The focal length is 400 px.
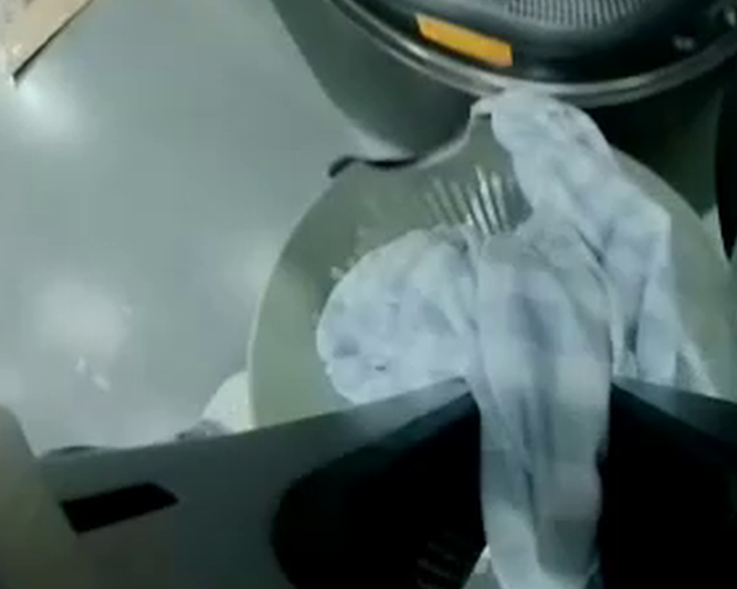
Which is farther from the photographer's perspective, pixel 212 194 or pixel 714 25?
pixel 212 194

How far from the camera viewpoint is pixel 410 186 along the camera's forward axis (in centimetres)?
34.3

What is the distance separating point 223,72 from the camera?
808mm

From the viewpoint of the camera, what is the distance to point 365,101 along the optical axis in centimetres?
54.3

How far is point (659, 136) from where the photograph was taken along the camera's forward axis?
250 mm

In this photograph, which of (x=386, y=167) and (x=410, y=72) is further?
(x=410, y=72)

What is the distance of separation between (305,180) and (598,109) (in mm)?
507

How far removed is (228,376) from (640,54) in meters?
0.657

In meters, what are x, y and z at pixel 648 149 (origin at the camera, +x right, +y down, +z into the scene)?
(0.237, -0.122, 0.272)

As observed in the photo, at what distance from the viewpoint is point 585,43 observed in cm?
22.6

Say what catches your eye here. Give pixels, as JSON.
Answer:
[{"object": "cloth", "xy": [532, 281]}]

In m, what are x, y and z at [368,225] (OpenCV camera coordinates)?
(-0.001, -0.057, 0.353)

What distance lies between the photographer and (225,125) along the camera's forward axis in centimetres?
76.4

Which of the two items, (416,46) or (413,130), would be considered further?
(413,130)

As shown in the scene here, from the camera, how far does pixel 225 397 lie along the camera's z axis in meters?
0.600

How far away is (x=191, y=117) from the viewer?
79.7 cm

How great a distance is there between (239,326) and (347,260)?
355 mm

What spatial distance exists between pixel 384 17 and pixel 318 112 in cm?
37.6
